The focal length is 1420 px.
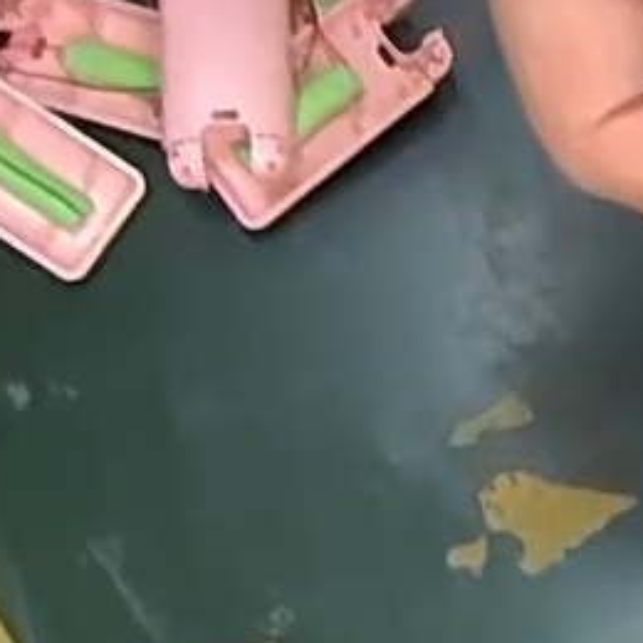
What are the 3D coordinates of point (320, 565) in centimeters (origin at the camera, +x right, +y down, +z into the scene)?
(0.0, 8.2, 49.9)

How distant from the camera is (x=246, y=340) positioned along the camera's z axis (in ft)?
1.661

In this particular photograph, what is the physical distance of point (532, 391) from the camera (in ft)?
1.632

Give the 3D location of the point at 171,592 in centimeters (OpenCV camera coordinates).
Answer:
(-5.0, 9.1, 50.7)

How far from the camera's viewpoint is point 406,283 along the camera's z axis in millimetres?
506

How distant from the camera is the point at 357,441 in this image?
19.71 inches

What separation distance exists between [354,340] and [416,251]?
1.50 inches

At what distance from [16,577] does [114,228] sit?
124 mm

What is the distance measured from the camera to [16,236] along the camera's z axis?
52.2cm

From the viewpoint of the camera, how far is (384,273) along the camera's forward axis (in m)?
0.507

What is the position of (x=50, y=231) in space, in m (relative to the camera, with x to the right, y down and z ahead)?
(-0.096, -0.033, 0.522)

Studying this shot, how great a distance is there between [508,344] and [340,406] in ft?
0.204

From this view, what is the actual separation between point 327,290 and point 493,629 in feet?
0.421

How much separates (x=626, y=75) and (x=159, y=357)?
343mm

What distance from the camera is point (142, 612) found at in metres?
0.508

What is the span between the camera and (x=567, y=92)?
187mm

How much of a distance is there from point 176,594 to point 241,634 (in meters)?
0.026

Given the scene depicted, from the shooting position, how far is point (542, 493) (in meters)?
0.492
